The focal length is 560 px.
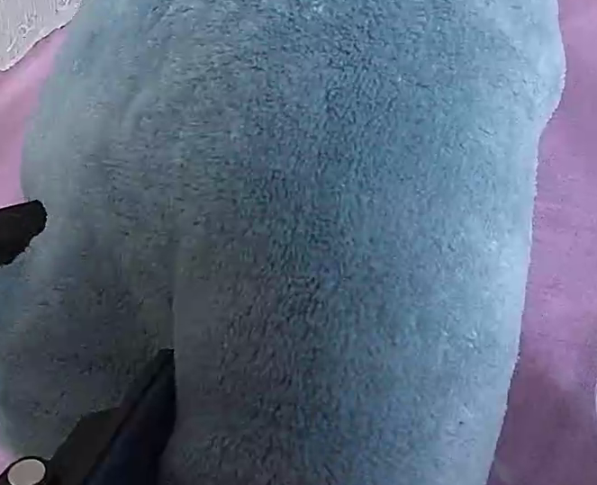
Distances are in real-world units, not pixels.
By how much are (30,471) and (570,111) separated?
197mm

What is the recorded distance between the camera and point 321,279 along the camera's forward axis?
0.277 feet

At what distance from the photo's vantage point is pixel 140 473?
0.292 feet

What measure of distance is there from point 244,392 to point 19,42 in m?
0.791

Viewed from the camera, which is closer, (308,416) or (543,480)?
(308,416)

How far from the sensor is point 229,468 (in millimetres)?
85

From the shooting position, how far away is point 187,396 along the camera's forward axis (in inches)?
3.69

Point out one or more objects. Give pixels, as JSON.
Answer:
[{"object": "fleece", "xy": [308, 157]}]

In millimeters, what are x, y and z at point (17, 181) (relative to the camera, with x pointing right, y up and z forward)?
(-182, 36, 322)

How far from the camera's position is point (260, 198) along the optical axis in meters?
0.089

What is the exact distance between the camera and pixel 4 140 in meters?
0.398

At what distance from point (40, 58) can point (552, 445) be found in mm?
581

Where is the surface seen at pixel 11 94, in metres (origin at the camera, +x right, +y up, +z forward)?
(-0.298, 0.142, 0.496)

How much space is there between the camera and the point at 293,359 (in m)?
0.084

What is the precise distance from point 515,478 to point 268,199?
0.262 ft

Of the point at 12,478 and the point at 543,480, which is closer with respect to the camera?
the point at 12,478

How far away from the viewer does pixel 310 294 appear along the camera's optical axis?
8.5 cm
